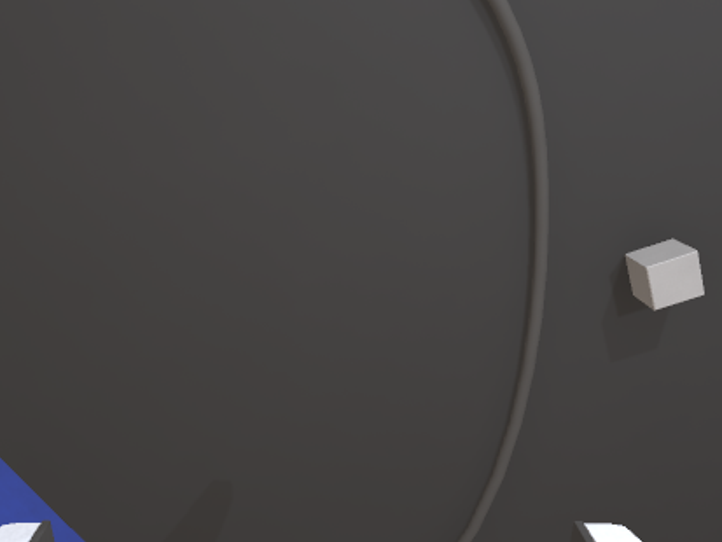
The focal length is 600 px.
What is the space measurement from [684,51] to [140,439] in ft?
1.128

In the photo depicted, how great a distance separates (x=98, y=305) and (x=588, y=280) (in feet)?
0.857

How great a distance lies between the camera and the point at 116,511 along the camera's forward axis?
14.18 inches

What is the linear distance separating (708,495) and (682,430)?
51 millimetres

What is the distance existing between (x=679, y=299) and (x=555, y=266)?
5.8 centimetres

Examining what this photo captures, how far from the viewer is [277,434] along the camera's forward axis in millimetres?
348

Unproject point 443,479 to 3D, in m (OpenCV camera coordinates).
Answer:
(0.048, 0.127, 0.362)

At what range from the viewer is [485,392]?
1.133 feet

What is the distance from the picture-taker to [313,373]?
0.337 m

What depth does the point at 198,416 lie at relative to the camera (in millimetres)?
342

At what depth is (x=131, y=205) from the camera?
0.304 meters

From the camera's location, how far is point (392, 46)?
0.949 ft

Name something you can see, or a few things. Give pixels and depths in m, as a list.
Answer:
- cube [665,273]: 0.304 m

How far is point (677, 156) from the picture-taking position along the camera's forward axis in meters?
0.311

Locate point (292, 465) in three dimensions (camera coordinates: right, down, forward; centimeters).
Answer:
(-4.2, 11.9, 35.5)
